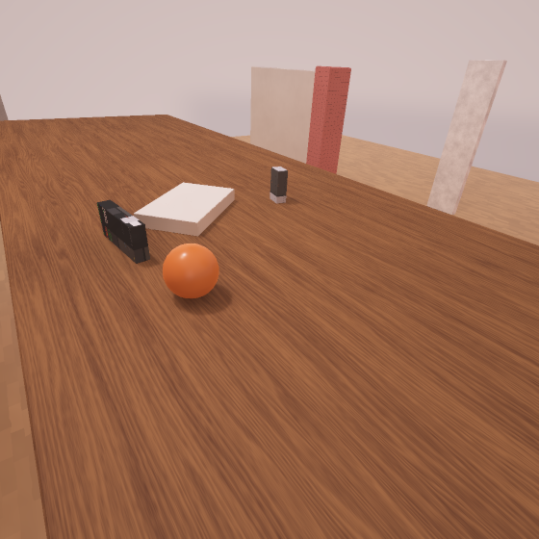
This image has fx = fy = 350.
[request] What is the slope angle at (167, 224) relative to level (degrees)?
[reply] 90
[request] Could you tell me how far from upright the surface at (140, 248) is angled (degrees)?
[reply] 0
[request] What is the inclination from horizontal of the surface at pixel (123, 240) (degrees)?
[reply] 90
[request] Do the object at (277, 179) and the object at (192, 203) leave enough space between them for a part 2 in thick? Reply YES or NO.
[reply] YES.
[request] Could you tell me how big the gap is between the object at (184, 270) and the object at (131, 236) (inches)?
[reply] 3
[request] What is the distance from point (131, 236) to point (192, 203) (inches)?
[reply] 7
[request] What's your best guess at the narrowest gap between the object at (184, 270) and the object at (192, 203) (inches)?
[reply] 5
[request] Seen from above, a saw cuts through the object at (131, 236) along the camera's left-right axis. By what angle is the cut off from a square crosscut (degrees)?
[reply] 44
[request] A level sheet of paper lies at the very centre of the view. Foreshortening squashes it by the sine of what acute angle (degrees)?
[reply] 31
